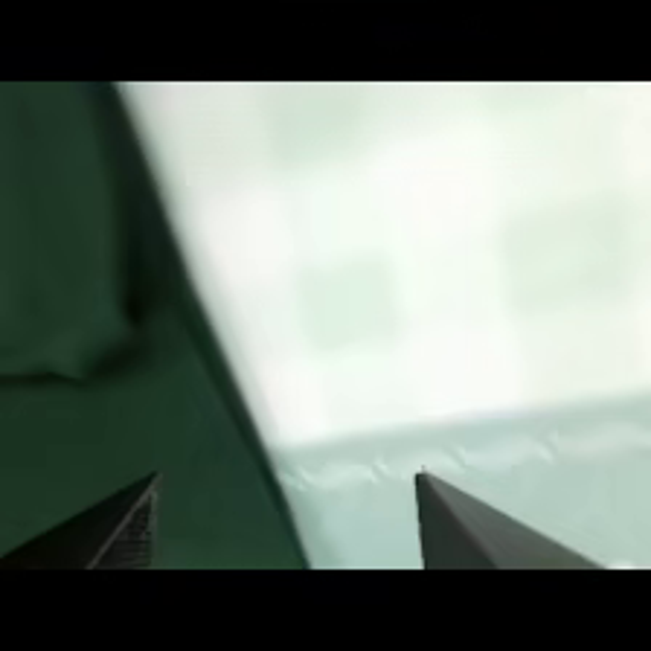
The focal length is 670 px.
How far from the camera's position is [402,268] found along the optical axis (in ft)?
0.89

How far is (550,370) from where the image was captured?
0.860 feet

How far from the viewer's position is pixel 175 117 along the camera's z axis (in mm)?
284

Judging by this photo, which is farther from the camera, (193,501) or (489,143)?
(193,501)

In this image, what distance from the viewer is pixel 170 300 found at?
31.3cm

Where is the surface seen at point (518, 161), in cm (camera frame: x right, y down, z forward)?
(8.6, -7.3, 24.3)

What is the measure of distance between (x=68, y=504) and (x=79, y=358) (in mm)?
93

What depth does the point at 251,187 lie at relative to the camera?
0.28 m

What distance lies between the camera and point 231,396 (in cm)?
31.9

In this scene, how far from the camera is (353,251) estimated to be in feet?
0.91

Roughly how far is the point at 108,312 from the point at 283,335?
0.09 m

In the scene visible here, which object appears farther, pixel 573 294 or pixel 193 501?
pixel 193 501

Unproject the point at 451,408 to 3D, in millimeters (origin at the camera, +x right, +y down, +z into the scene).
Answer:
(72, 20, 282)

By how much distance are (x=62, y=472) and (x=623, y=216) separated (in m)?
0.30

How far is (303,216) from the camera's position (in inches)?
11.03

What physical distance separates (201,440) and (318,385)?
7.1cm

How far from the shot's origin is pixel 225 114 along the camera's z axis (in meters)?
0.28

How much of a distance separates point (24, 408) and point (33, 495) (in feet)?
0.18

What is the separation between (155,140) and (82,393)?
13.5 cm

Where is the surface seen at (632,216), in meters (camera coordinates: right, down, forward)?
(0.123, -0.051, 0.236)
